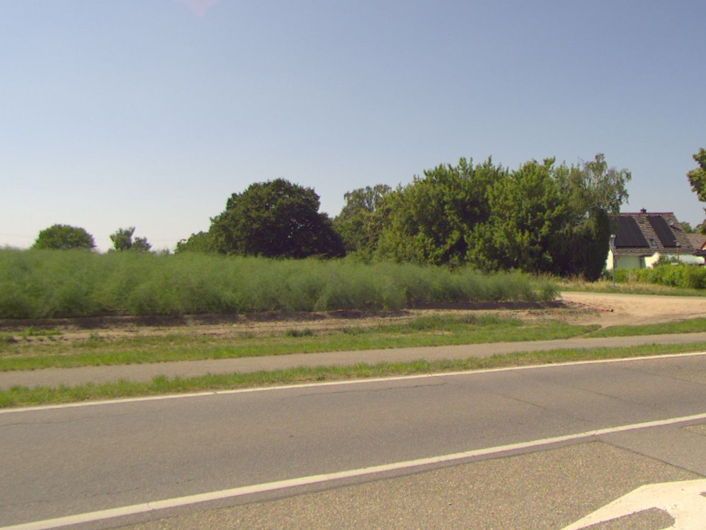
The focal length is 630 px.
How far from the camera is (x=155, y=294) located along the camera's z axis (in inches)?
702

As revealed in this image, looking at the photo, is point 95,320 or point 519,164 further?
point 519,164

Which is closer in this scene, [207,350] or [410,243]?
[207,350]

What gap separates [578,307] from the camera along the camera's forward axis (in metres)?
24.9

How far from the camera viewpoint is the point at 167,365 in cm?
1093

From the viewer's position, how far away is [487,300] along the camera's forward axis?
2489 cm

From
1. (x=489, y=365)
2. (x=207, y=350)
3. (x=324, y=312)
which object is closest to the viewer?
(x=489, y=365)

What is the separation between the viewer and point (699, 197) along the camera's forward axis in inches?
1164

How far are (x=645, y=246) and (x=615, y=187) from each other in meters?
23.0

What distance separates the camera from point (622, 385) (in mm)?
7535

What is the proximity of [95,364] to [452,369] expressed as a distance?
6551mm

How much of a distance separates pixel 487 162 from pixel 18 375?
63007 millimetres

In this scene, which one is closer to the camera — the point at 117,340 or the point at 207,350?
the point at 207,350

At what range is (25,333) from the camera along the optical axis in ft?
48.6

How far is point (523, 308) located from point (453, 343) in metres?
9.50

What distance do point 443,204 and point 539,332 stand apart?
47.4 metres

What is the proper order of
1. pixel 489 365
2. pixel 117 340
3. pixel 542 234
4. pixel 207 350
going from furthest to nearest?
pixel 542 234 → pixel 117 340 → pixel 207 350 → pixel 489 365

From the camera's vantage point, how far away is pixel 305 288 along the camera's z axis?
2184cm

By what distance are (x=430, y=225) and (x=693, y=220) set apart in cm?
3637

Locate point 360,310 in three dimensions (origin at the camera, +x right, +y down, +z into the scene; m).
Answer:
(0.27, 1.41, 20.30)

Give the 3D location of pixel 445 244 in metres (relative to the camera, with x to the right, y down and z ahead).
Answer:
(9.65, -2.06, 64.26)

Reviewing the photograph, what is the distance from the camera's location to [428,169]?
67.5 metres

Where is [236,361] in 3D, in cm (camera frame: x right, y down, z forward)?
(-211, 169, 1156)
